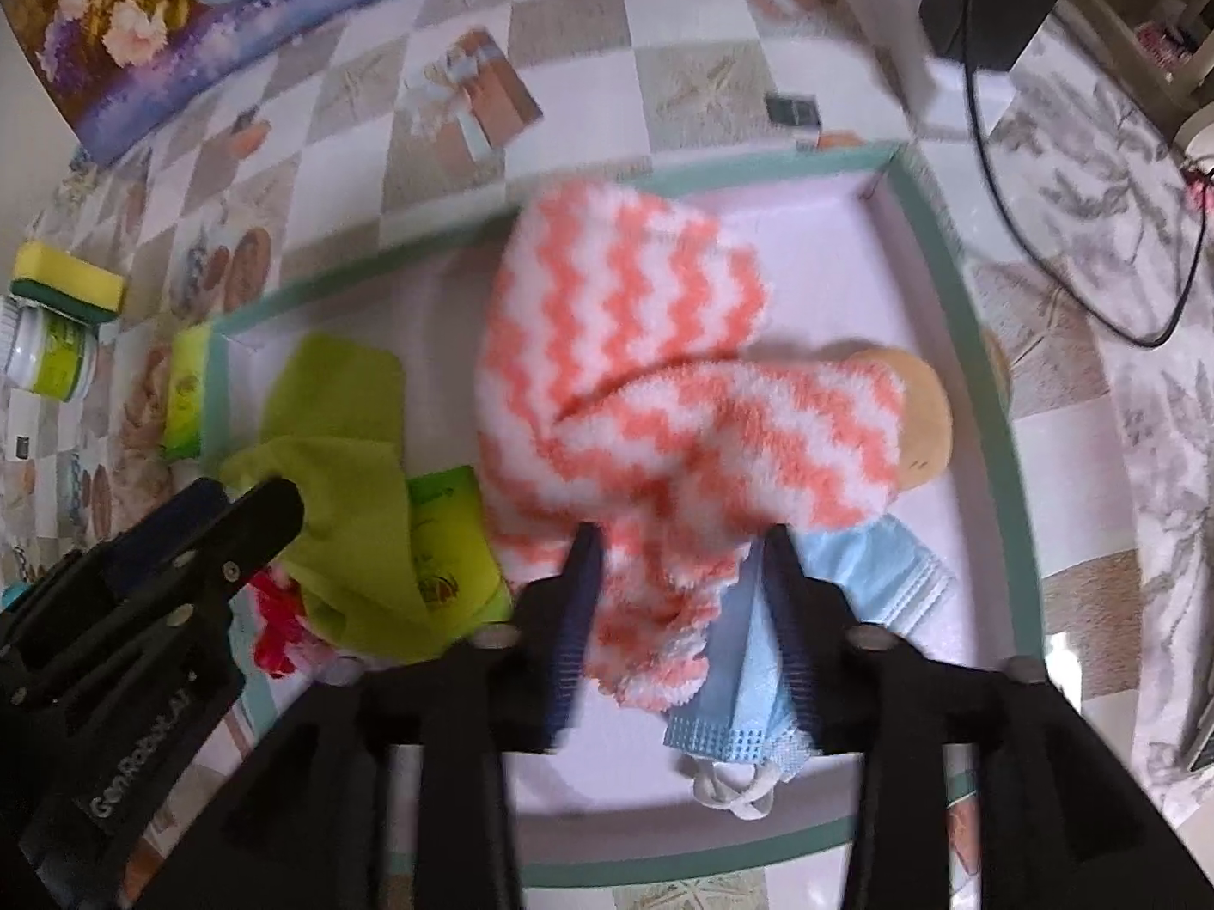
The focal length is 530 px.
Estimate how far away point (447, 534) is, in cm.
14.7
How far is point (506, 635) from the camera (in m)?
0.077
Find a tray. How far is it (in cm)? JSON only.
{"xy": [860, 259], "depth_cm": 18.9}
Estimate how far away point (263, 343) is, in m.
0.185
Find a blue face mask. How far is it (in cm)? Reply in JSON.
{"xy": [741, 717], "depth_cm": 12.9}
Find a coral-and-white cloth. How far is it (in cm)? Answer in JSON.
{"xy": [621, 411], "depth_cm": 14.1}
